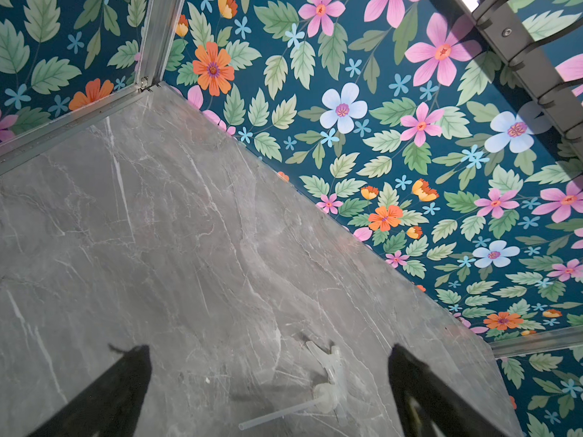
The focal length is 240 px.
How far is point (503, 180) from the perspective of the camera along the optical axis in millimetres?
511

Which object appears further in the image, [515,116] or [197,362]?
[515,116]

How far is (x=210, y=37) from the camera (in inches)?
17.44

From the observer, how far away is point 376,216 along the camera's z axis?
615mm

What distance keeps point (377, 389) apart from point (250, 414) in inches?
9.58

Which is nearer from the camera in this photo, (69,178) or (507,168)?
(69,178)

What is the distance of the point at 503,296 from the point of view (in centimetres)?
69.1

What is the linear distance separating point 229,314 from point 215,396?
8.7 cm

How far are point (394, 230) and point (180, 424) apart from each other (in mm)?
564

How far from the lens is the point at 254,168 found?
0.52 m

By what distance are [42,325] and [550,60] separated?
0.67 meters

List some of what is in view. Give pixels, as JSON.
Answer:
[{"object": "clear nozzle", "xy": [338, 380]}]

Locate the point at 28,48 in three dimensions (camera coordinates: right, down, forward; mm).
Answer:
(-309, -187, 262)

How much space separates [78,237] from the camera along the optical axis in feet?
0.84

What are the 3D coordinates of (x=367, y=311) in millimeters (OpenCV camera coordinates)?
(152, 178, 509)

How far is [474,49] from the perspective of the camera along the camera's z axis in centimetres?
39.6

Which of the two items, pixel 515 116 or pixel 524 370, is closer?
pixel 515 116

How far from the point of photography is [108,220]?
28.4cm
